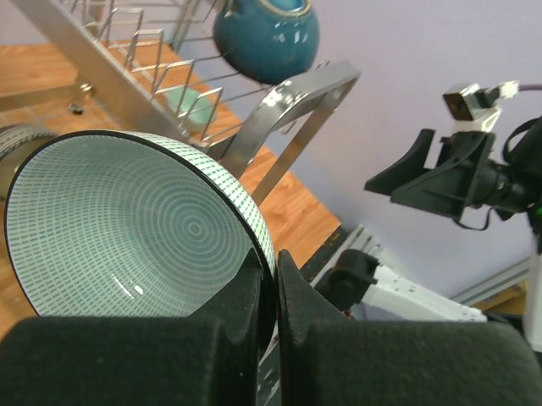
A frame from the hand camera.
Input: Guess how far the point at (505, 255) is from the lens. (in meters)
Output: About 0.807 m.
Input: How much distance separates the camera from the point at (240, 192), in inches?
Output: About 4.7 in.
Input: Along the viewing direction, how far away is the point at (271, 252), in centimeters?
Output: About 12.4 cm.
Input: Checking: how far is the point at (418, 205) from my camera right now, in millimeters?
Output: About 406 mm.
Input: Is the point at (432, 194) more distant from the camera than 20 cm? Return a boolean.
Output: True
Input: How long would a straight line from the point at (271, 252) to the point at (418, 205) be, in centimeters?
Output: About 32.7 cm.
